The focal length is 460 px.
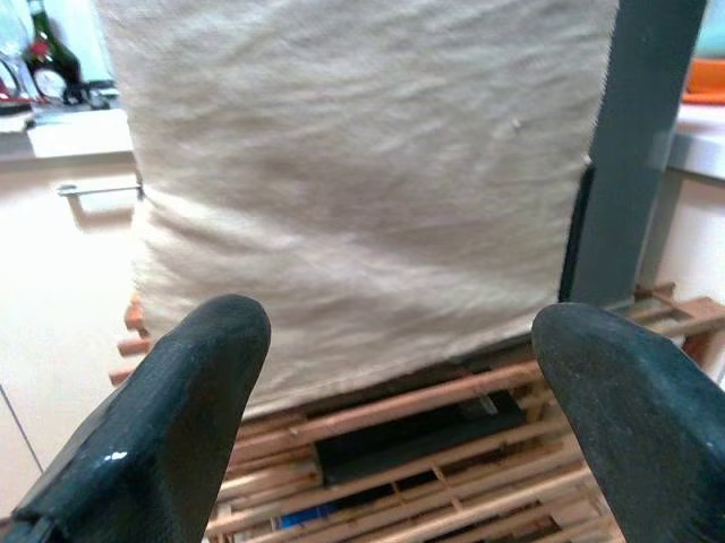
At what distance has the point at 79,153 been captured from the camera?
63.9cm

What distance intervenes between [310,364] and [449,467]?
12.02 inches

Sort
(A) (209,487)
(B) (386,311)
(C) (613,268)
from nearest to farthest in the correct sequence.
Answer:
(A) (209,487) < (B) (386,311) < (C) (613,268)

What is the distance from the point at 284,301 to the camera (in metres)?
0.296

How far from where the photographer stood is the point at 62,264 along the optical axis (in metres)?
0.702

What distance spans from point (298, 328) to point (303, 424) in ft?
0.293

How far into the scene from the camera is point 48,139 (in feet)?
2.045

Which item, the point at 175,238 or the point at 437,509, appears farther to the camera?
the point at 437,509

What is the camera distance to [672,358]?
0.069 metres

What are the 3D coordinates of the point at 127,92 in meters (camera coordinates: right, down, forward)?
(-0.124, -0.095, 0.237)

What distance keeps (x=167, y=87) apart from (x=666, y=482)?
0.257 meters

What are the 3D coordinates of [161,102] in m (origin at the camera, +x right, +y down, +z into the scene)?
(-0.106, -0.090, 0.237)

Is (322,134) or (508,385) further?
(508,385)

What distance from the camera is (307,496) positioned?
1.650 feet

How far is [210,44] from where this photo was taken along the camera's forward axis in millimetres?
230

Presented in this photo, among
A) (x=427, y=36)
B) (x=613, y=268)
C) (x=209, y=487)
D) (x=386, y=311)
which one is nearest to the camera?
(x=209, y=487)

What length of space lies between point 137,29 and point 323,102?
0.097 m

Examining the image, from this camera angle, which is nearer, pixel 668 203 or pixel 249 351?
pixel 249 351

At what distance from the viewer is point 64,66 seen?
88.4 cm

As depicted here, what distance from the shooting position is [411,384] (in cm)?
38.3

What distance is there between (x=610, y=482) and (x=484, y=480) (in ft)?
1.566

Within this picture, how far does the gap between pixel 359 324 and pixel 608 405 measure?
0.823 ft

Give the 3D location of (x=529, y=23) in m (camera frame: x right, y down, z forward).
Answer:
(0.102, -0.155, 0.277)
